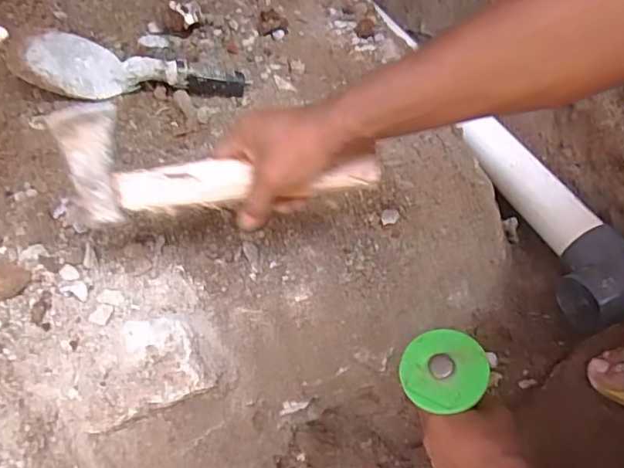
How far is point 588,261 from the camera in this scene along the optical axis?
75.7cm

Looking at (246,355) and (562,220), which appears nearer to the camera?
(246,355)

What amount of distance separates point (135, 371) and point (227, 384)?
102mm

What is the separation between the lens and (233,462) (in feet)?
1.941

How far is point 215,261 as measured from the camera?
1.930 ft

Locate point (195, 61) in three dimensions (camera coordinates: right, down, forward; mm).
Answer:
(-152, -225, 691)

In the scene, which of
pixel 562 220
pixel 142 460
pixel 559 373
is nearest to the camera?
pixel 142 460

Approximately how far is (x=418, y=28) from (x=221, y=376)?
3.039 feet

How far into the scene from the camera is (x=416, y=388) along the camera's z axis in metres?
0.470

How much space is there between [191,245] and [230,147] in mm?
159

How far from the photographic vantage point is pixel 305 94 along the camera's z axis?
716mm

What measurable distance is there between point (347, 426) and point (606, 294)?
38.8cm

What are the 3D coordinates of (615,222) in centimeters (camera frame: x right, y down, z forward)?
(46.8, -1.7, 83.5)

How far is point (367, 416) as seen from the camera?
0.701 metres

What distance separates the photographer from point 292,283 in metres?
0.605

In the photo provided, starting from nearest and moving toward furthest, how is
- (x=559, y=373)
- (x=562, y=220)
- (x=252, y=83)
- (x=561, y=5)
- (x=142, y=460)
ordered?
(x=561, y=5)
(x=142, y=460)
(x=559, y=373)
(x=252, y=83)
(x=562, y=220)

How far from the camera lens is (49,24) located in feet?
2.061

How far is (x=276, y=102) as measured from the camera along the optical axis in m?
0.702

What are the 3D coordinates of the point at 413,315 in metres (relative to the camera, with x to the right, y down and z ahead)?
(0.128, 0.103, 0.676)

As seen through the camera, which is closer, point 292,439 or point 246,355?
point 246,355

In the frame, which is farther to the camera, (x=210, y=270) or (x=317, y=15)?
(x=317, y=15)

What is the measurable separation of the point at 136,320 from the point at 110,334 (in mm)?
27

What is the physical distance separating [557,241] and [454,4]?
0.586m
